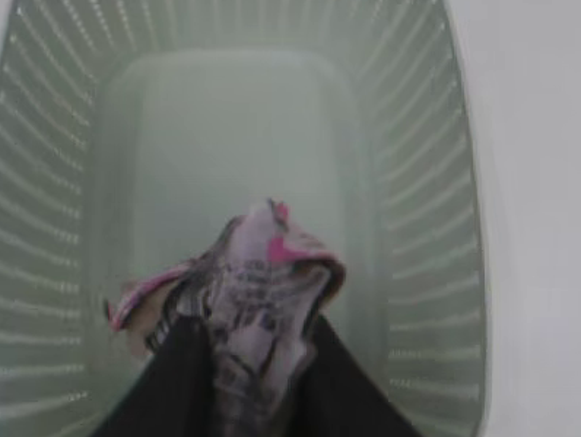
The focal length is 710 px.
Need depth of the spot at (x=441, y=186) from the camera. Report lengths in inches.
10.1 in

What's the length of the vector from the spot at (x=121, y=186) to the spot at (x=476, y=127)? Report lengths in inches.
6.6 in

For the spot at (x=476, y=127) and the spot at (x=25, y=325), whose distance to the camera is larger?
the spot at (x=476, y=127)

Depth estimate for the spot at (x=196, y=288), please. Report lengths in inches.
4.6 in

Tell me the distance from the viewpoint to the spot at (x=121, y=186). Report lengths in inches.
12.6 in

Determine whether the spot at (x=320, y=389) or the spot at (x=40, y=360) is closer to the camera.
the spot at (x=320, y=389)

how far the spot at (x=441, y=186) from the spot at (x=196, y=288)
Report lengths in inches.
6.2 in

